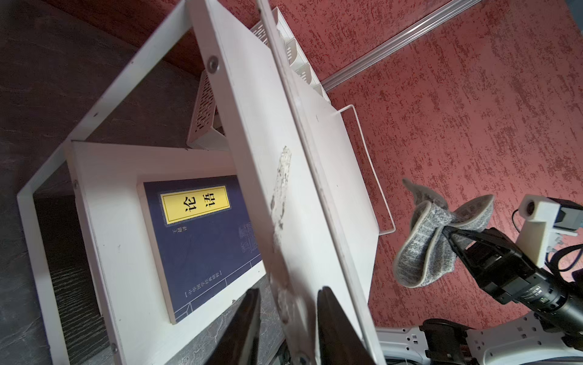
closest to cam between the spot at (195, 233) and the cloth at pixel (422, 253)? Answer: The spot at (195, 233)
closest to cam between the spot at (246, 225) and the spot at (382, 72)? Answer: The spot at (246, 225)
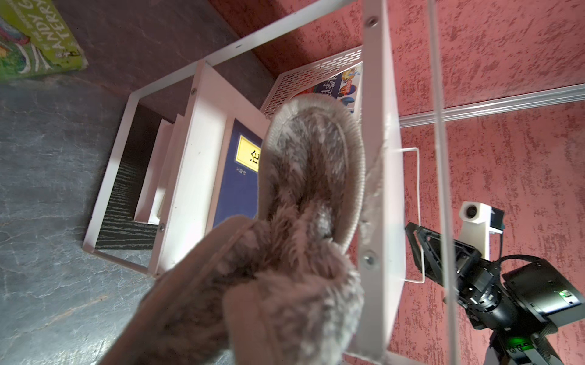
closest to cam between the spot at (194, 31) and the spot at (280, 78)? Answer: The spot at (194, 31)
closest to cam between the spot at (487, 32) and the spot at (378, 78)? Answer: The spot at (378, 78)
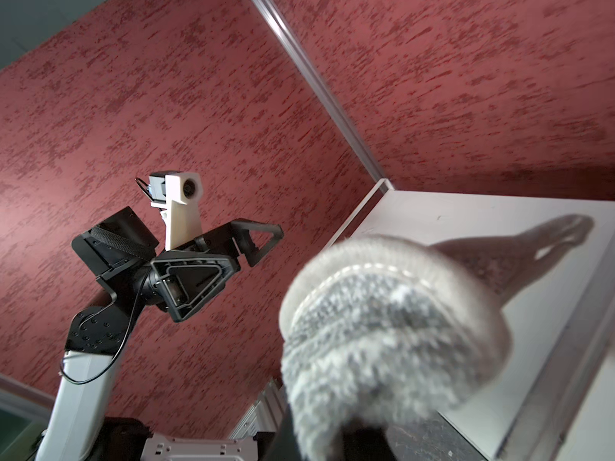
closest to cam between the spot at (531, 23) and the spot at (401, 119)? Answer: The spot at (531, 23)
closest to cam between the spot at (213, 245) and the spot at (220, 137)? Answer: The spot at (213, 245)
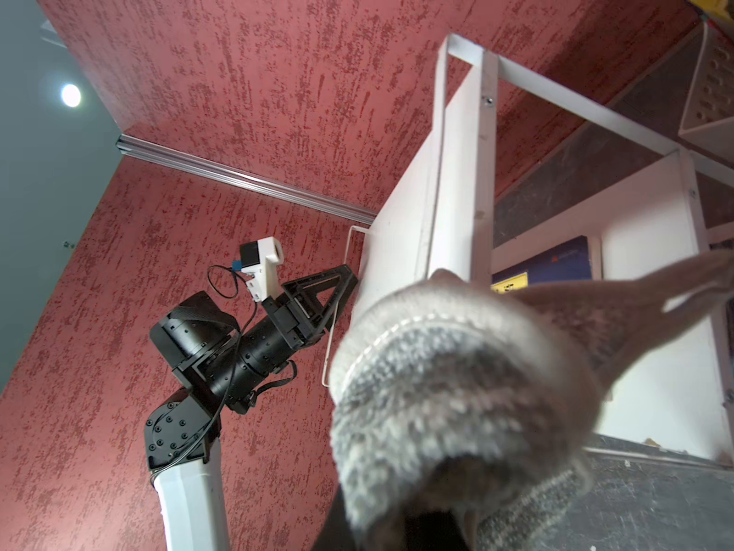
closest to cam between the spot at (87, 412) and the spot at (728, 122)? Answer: The spot at (728, 122)
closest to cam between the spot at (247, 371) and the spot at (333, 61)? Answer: The spot at (247, 371)
